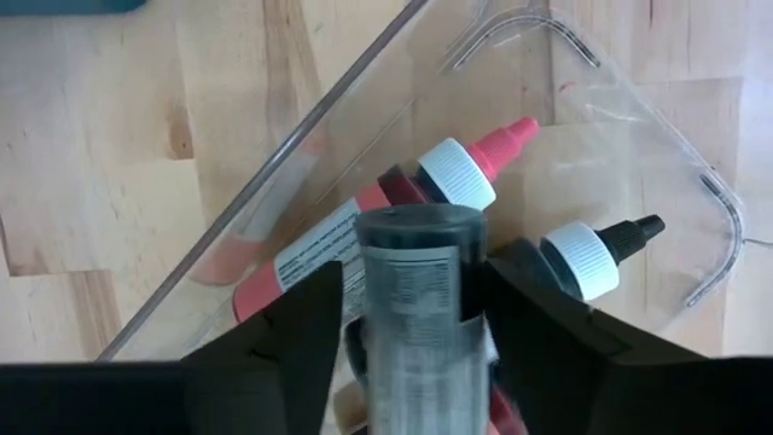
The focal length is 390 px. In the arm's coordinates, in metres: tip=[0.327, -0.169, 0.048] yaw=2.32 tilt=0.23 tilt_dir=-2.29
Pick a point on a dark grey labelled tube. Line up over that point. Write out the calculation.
Dark grey labelled tube: pixel (422, 301)
Spot straight below the gripper: (423, 281)
Error right in the image ~ -0.002 m
Error up in the image ~ 0.002 m
Image right, in the arm's axes = (cos(yaw), sin(yaw)) = (cos(2.32), sin(2.32)) = (-0.681, 0.732)
Image up, in the arm's axes = (-sin(yaw), cos(yaw)) = (-0.732, -0.681)
Move = error right * image right + error up * image up = -0.002 * (-0.681, 0.732) + 0.002 * (-0.732, -0.681) = (0.000, -0.003) m
New position = tip + move = (0.327, -0.169) + (0.000, -0.003) = (0.327, -0.172) m
Length of the move = sqrt(0.000**2 + (-0.003)**2) = 0.003 m
Already lined up (within 0.02 m)? 0.003 < 0.02, so yes
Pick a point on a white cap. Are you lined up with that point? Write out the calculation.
White cap: pixel (457, 173)
Spot straight below the gripper: (423, 281)
Error right in the image ~ 0.012 m
Error up in the image ~ 0.029 m
Image right, in the arm's axes = (cos(yaw), sin(yaw)) = (cos(2.32), sin(2.32)) = (-0.681, 0.732)
Image up, in the arm's axes = (-sin(yaw), cos(yaw)) = (-0.732, -0.681)
Move = error right * image right + error up * image up = 0.012 * (-0.681, 0.732) + 0.029 * (-0.732, -0.681) = (-0.029, -0.011) m
New position = tip + move = (0.327, -0.169) + (-0.029, -0.011) = (0.298, -0.180) m
Length of the move = sqrt((-0.029)**2 + (-0.011)**2) = 0.031 m
Lined up (within 0.02 m)? 0.031 >= 0.02, so no
